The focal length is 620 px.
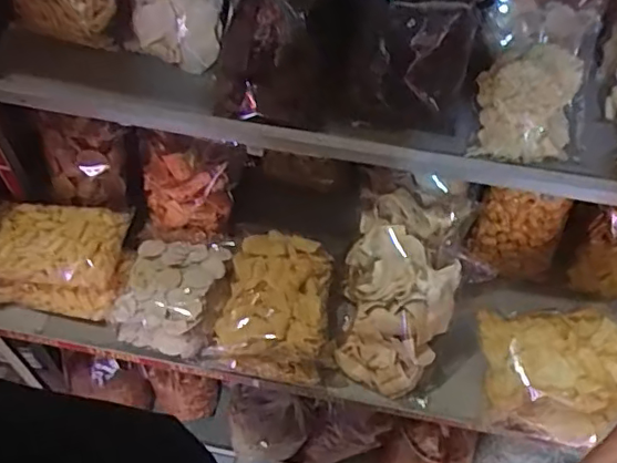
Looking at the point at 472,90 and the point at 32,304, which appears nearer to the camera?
the point at 472,90

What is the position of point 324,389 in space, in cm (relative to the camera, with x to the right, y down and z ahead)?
(2.4, 24.5, 96.4)

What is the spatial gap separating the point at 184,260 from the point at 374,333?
32.4cm

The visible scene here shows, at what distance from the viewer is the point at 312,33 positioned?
776 millimetres

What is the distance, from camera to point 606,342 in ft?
2.833

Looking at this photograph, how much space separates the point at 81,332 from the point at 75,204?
21.3 centimetres

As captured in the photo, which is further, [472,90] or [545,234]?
[545,234]

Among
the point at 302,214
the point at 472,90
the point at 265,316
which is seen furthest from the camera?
the point at 302,214

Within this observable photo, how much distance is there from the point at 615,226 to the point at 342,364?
0.475m

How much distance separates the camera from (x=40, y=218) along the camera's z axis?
3.277 feet

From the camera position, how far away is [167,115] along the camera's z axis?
0.842 meters

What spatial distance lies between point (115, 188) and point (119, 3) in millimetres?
288

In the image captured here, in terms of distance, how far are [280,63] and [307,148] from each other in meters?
0.115

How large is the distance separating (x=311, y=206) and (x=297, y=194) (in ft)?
0.117

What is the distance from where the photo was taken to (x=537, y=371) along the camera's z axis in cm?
86.6

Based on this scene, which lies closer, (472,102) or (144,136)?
(472,102)

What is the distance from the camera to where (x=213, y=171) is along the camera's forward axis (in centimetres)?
100.3

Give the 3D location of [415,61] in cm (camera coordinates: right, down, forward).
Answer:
(13.5, -21.4, 77.7)

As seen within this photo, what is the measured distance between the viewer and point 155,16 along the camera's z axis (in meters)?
0.863

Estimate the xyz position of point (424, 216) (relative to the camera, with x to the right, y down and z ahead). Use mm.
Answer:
(172, -22, 911)

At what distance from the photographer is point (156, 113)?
84.7 centimetres

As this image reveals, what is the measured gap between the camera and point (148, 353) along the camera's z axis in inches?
38.92

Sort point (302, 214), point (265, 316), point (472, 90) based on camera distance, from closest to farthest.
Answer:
point (472, 90), point (265, 316), point (302, 214)
